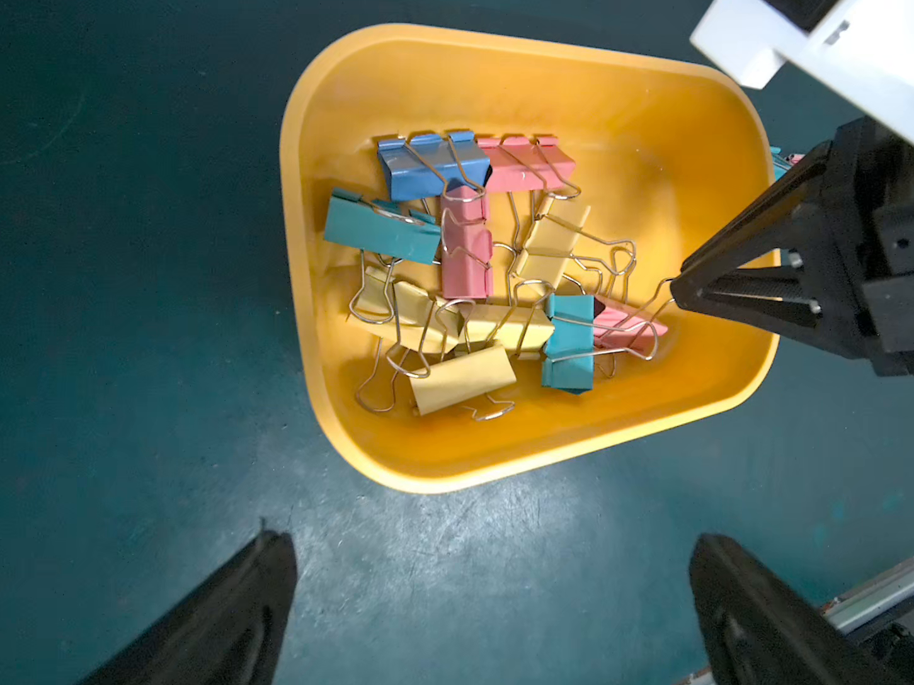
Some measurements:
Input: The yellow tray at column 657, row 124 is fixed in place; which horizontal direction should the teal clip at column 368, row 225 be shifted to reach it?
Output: right
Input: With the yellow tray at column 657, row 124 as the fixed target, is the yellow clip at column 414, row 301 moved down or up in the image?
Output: up
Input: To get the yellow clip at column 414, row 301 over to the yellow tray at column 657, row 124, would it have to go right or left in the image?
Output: right
